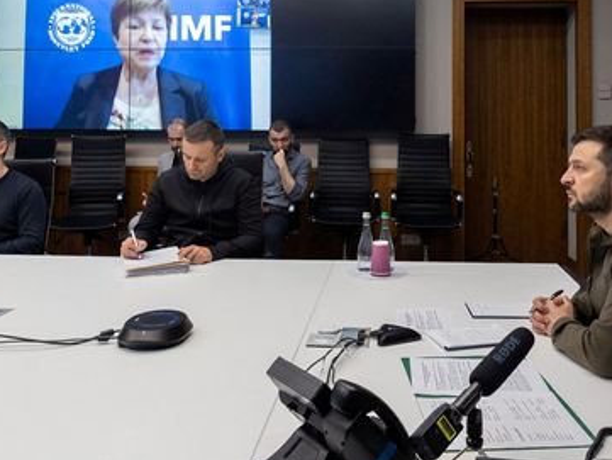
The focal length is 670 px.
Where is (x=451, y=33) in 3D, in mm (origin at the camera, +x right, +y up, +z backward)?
(1192, 1617, -5371)

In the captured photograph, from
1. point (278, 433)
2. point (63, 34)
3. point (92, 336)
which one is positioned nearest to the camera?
point (278, 433)

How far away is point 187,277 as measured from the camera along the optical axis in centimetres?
228

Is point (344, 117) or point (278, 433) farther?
point (344, 117)

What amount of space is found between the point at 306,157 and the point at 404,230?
3.10 ft

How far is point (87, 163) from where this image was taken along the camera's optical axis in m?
5.21

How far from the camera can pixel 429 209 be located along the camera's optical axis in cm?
508

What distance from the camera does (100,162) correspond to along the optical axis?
5.23 m

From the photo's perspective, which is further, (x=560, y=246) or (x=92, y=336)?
(x=560, y=246)

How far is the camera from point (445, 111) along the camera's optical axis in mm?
5467

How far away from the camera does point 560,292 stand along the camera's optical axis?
193 cm

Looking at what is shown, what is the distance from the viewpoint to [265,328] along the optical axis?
1.71 meters

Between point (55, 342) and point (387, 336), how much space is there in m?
0.76

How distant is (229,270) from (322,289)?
0.42 m

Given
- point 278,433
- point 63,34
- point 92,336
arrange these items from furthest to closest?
point 63,34 > point 92,336 > point 278,433

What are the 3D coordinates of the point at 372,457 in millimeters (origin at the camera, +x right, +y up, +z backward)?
(84, -285, -908)

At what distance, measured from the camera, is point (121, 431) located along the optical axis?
1115 mm

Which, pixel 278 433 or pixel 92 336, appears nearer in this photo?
pixel 278 433

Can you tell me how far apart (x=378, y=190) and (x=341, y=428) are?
4.61 meters

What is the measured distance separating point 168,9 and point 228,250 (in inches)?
125

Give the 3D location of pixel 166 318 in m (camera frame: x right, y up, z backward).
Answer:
(-0.32, -0.20, -1.59)

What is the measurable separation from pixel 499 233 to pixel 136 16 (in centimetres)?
358

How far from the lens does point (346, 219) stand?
496cm
